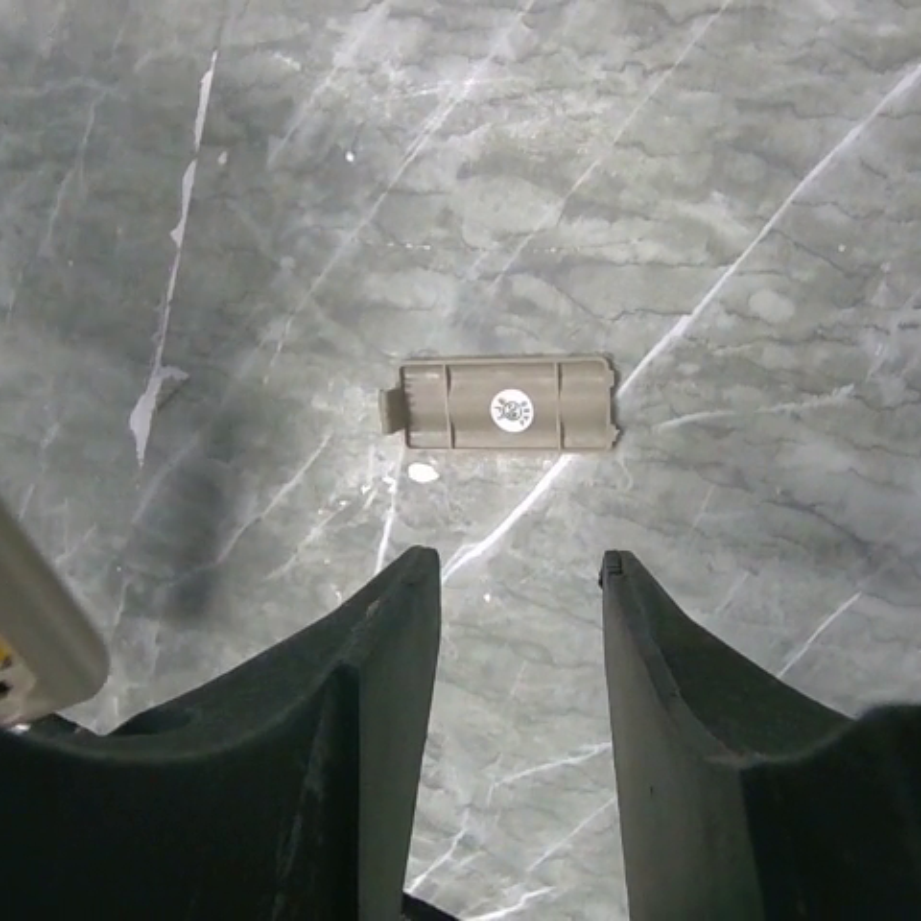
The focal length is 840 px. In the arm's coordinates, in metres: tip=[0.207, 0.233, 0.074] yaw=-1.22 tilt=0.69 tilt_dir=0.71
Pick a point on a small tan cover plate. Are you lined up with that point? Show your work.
Small tan cover plate: pixel (501, 403)
Where the gripper would land if it went straight down: (600, 473)
Offset right in the picture ≈ -0.025 m
Offset up in the picture ≈ 0.017 m
Picture right, in the arm's axes = (cos(yaw), sin(yaw)) = (cos(-1.22), sin(-1.22)) = (0.344, -0.939)
Picture up, in the arm's axes = (-sin(yaw), cos(yaw)) = (0.939, 0.344)
Move = offset right × picture right + offset up × picture up = -0.025 × (0.344, -0.939) + 0.017 × (0.939, 0.344) = (0.007, 0.029) m
Target = tip + move = (0.207, 0.233) + (0.007, 0.029) = (0.214, 0.262) m
Length of the move = √(0.007² + 0.029²) = 0.030 m
Lined up (within 0.02 m)? 0.030 ≥ 0.02, so no
